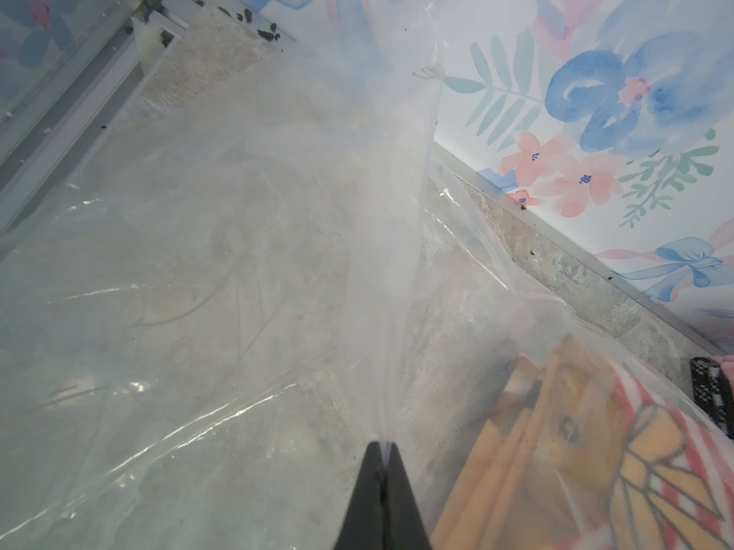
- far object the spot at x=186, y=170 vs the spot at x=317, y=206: The spot at x=317, y=206
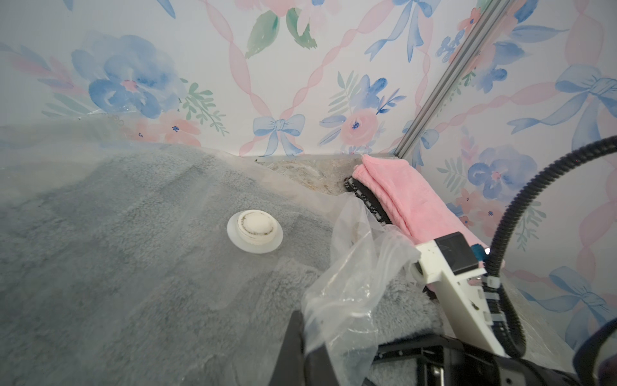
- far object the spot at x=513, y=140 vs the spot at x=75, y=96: The spot at x=513, y=140
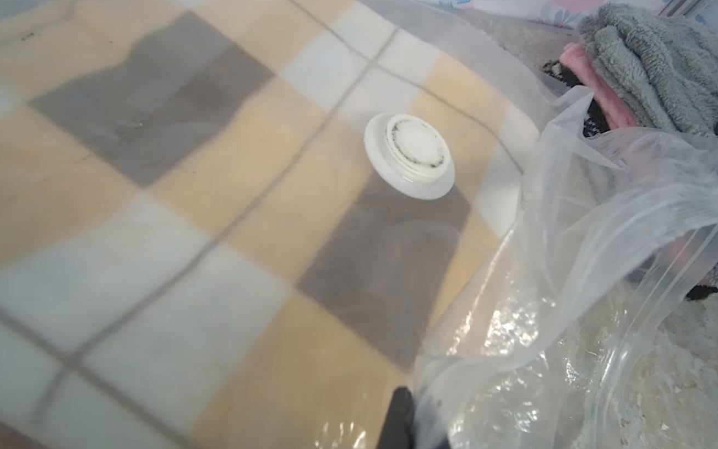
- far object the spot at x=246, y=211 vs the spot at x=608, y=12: The spot at x=608, y=12
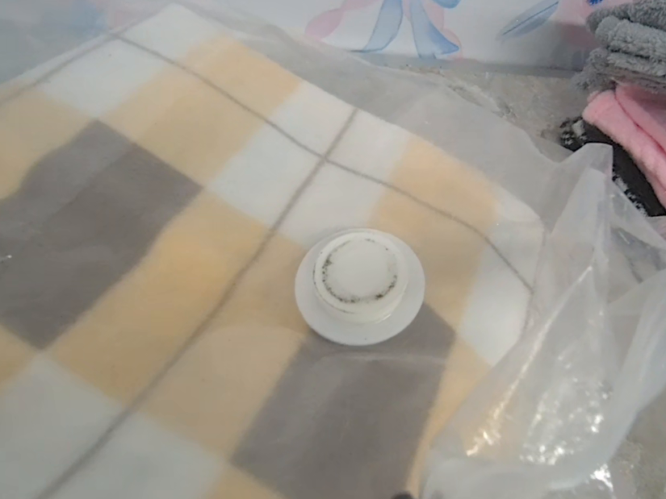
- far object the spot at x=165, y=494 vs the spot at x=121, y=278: The spot at x=121, y=278
